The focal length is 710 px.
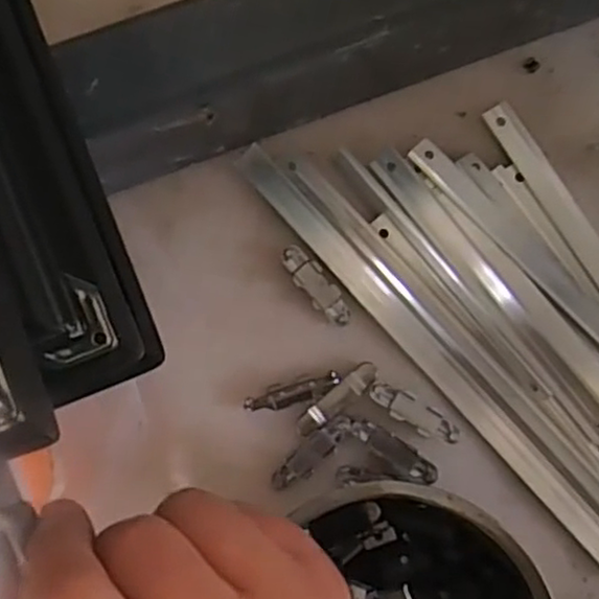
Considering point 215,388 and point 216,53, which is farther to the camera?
point 215,388

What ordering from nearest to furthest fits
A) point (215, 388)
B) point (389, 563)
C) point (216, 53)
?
point (216, 53), point (389, 563), point (215, 388)

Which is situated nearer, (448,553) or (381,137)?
(448,553)

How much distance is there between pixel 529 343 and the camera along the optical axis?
0.43 meters

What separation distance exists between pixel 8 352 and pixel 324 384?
0.25m

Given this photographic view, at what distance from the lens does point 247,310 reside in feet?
1.46

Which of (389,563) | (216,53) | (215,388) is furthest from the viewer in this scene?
(215,388)

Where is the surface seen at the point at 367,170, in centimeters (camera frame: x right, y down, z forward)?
(4.4, -8.2, 44.9)

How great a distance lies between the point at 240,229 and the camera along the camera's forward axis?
1.480 feet

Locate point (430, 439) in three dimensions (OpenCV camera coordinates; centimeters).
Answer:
(8.0, 8.5, 43.0)

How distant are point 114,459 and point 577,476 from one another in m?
0.28

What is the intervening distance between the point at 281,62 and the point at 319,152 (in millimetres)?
98

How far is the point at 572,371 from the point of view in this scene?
43.0cm

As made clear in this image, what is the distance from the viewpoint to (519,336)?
43.4 centimetres

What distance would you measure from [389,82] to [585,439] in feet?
0.83

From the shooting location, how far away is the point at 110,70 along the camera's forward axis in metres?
0.36

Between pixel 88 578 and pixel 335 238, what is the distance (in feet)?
1.03

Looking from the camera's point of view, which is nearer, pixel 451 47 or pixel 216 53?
pixel 216 53

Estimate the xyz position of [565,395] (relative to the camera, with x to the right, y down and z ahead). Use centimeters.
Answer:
(16.3, 5.9, 43.1)

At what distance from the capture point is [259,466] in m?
0.44

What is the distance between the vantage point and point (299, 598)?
0.19 meters

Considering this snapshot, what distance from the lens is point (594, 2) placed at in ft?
1.43

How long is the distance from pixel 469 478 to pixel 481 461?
0.01 metres
